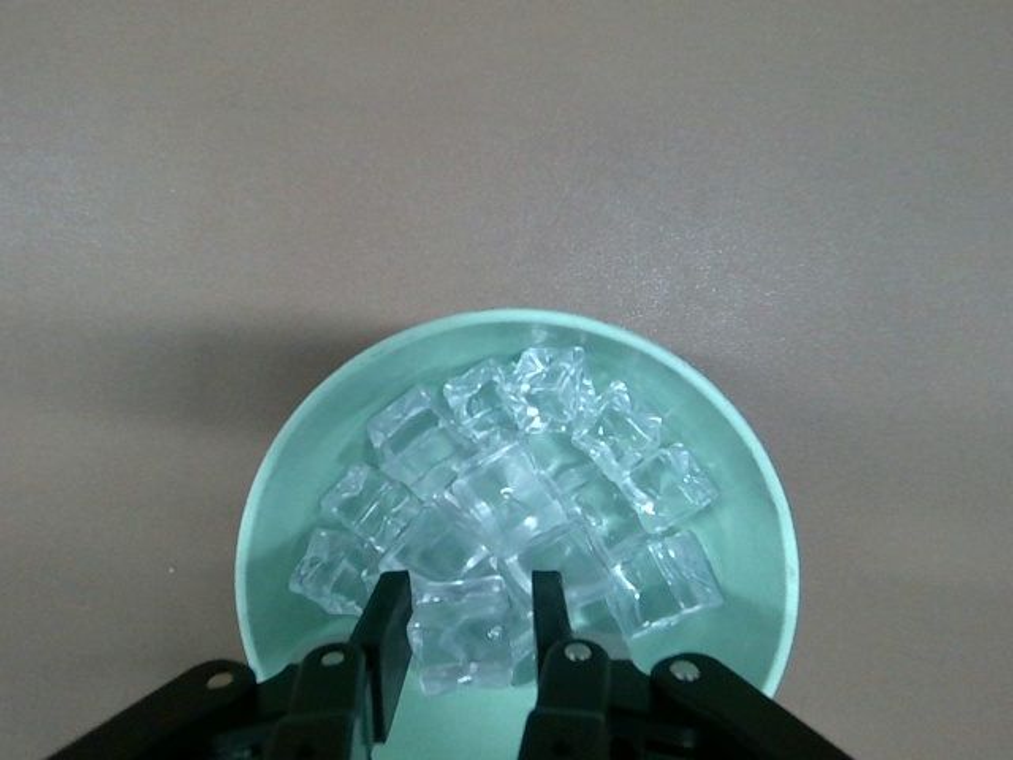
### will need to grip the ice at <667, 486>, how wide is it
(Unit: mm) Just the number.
20

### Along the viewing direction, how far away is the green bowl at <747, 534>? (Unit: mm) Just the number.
155

